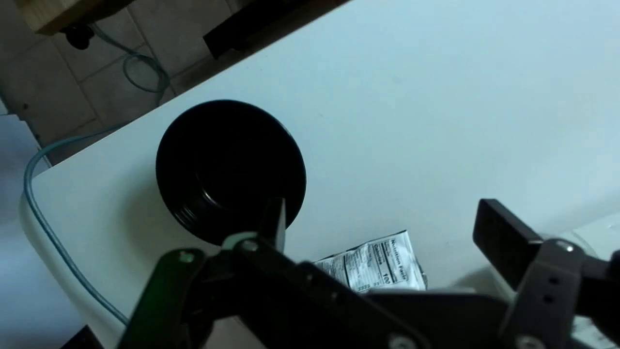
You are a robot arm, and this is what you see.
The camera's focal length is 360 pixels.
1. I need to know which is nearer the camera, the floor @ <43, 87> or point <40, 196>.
Point <40, 196>.
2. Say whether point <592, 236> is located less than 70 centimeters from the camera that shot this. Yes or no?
Yes.
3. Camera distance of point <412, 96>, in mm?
About 418 millimeters.
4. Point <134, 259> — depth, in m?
About 0.523 meters.
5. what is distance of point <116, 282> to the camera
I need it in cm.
About 53.8 centimeters.
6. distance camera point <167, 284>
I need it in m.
About 0.096 meters.
